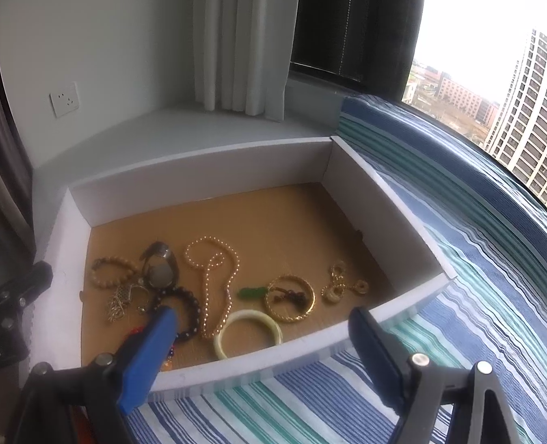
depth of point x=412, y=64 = 0.544 meters
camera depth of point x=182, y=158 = 0.363 meters
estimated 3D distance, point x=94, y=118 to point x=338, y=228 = 0.788 meters
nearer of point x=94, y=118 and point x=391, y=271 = Point x=391, y=271
